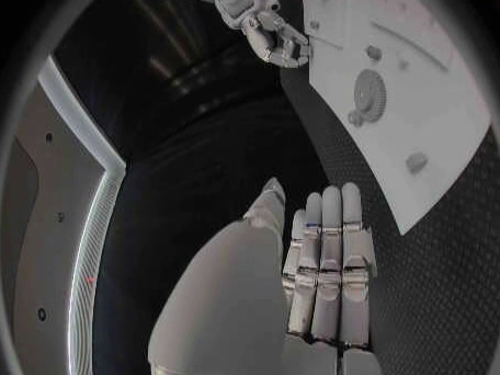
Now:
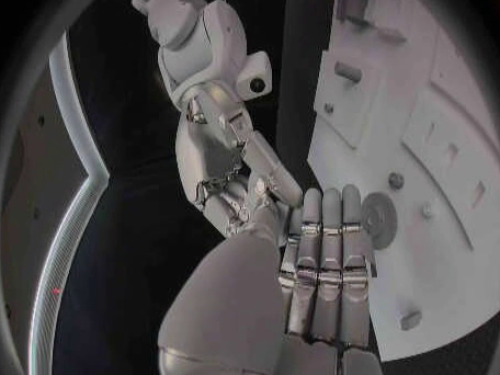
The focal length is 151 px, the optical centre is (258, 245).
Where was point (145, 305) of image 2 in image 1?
[175, 264]
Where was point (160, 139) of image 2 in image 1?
[168, 116]
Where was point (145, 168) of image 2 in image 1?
[158, 147]
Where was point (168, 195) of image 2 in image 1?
[184, 163]
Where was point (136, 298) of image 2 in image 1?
[166, 261]
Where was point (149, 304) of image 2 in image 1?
[179, 262]
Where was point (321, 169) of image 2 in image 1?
[321, 82]
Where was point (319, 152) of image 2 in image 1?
[316, 69]
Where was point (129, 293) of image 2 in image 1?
[159, 258]
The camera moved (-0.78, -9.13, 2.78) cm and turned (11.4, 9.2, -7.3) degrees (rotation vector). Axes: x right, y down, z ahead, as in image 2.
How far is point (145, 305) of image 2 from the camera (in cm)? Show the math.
In image 1: (175, 264)
Lens distortion: too large to triangulate
Depth: about 63.7 cm
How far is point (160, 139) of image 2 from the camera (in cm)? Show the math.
In image 1: (168, 116)
Lens distortion: too large to triangulate
Depth: about 111.4 cm
